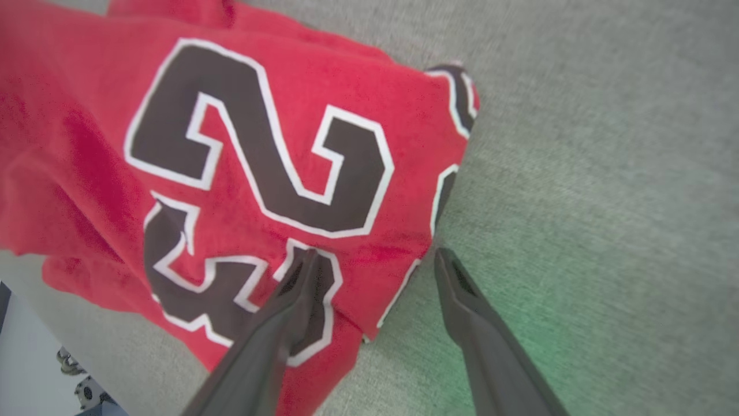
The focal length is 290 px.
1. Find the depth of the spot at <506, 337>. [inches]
2.7 in.
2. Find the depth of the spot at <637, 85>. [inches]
3.7 in.
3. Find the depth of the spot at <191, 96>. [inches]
3.2 in.
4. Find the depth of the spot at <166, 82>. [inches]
3.2 in.
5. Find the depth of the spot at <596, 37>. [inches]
3.8 in.
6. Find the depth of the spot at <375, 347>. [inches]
4.5 in.
